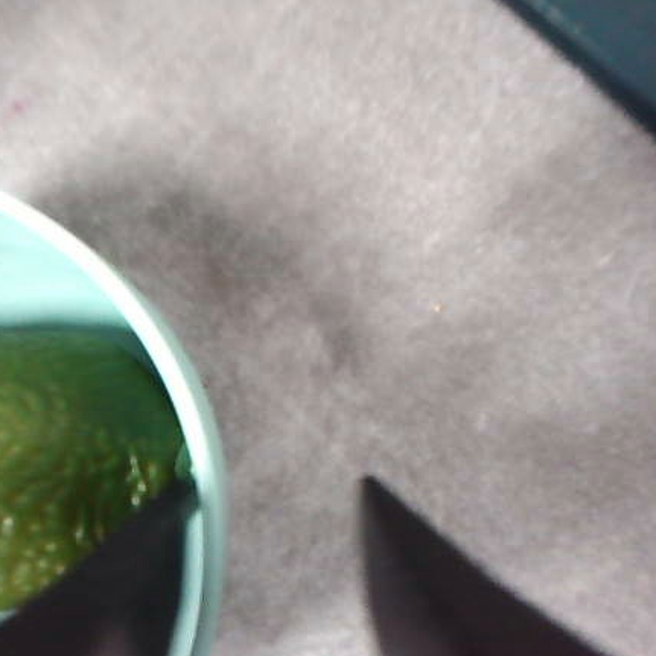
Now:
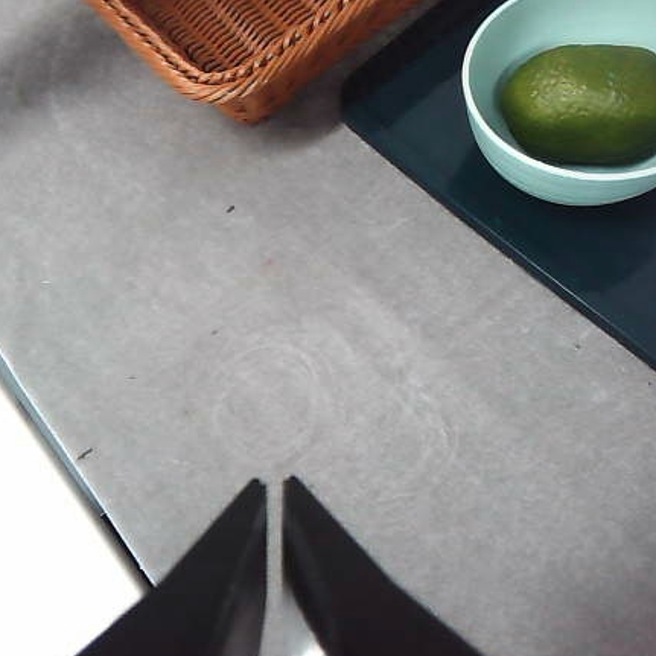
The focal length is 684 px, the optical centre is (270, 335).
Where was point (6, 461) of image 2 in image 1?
out of view
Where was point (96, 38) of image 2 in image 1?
out of view
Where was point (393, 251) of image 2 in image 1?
[296, 64]
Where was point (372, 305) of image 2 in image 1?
[252, 208]
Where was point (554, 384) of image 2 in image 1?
out of view
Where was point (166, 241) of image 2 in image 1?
out of view
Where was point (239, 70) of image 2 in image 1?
out of view
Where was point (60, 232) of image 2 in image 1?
out of view
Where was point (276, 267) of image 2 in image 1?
[33, 119]
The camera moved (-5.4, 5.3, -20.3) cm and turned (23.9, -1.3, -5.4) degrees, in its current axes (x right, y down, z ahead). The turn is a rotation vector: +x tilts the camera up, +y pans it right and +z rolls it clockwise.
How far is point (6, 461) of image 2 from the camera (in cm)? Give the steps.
Same point in image 1: out of view, so can't triangulate
Depth ≈ 35.7 cm
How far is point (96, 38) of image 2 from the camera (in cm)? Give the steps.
Same point in image 1: out of view, so can't triangulate
Depth ≈ 47.1 cm
